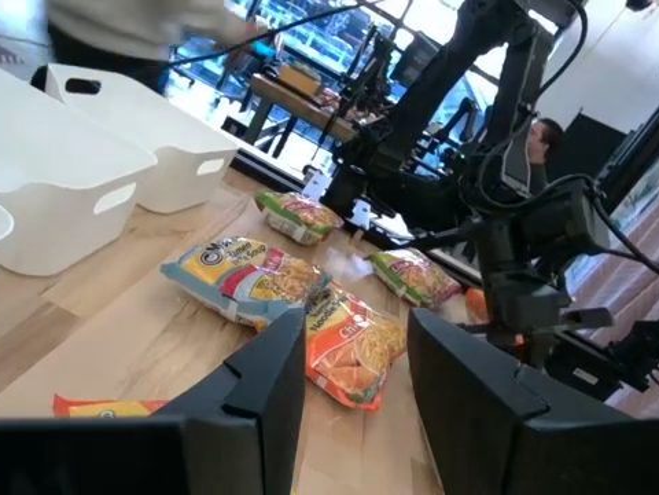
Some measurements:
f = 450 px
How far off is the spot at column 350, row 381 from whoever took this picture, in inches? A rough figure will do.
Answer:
roughly 14 inches
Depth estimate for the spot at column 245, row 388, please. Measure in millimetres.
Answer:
roughly 66 millimetres
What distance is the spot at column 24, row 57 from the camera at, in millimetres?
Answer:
roughly 3009 millimetres
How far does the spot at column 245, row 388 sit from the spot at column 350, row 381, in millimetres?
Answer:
roughly 313 millimetres
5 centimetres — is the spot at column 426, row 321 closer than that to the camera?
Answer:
no
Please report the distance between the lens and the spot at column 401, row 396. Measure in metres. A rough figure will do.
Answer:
roughly 0.42 metres
